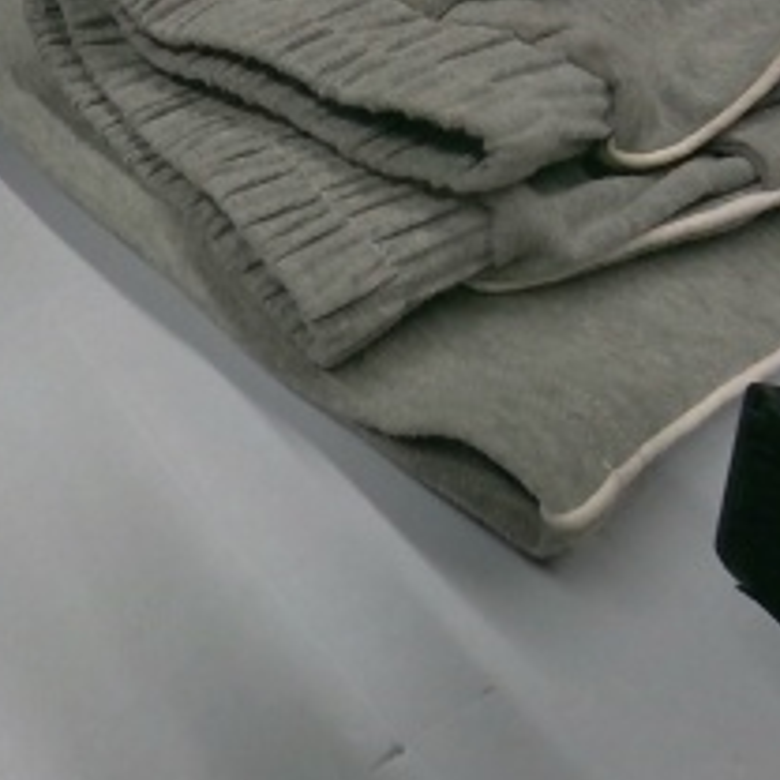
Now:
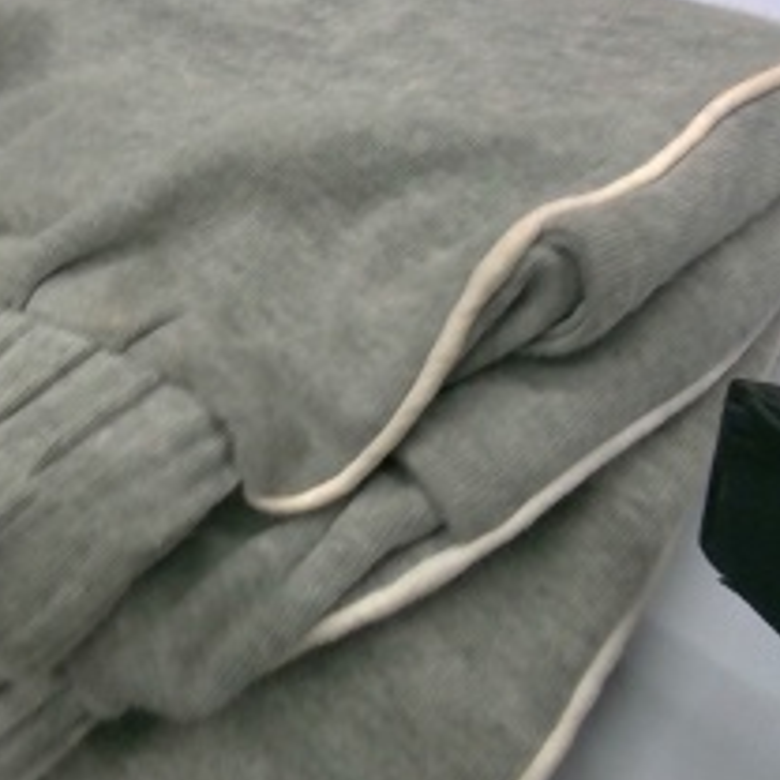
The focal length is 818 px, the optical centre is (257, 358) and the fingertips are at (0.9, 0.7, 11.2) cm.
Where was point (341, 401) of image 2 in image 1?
[689, 95]
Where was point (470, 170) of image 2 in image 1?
out of view
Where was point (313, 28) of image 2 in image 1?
out of view
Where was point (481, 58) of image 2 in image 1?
out of view
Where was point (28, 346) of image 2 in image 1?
[455, 32]
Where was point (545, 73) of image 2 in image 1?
out of view
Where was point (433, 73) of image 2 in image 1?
out of view
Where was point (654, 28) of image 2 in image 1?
out of view
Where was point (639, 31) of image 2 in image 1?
out of view
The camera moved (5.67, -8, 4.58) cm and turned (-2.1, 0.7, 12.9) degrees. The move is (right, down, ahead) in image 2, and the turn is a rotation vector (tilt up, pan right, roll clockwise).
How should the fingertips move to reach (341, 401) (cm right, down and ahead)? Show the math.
In image 1: (689, 95)
Lens distortion: small
Without the rotation = (689, 95) rotated by (2.1, -0.7, -12.9) degrees = (609, -27)
Parallax in y = -27 - 401 = -428 px
Pixels from centre = -27 - 358 = -385 px
Depth = (focal length * move down - pixels from centre * move ahead) / parallax = (818 * (-8) - (-385) * 4.58) / (-428) = (-6544 - (-1763.3)) / (-428) = -4780.7 / (-428) = 11.2 cm
Right of the camera = (x - centre x) * depth / focal length = (341 - 257) * 11.2 / 818 = 1.2 cm
Down from the camera = (y - centre y) * depth / focal length = (401 - 358) * 11.2 / 818 = 0.6 cm
Offset = (right, down, depth) - fingertips = (1.2, 0.6, 11.2) - (0.9, 0.7, 11.2) = (0.3, -0.1, 0.0) cm
If I closed now, would that point be between the fingertips? yes
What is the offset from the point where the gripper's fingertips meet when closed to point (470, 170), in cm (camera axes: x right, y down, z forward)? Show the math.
In image 1: out of view, so can't triangulate
Estimated depth ~ 11.9 cm
Right of the camera = (x - centre x) * depth / focal length = (470 - 257) * 11.9 / 818 = 3.1 cm
Down from the camera = (y - centre y) * depth / focal length = (170 - 358) * 11.9 / 818 = -2.7 cm
Offset = (right, down, depth) - fingertips = (3.1, -2.7, 11.9) - (0.9, 0.7, 11.2) = (2.2, -3.4, 0.7) cm
If I closed now, would that point be between the fingertips? no
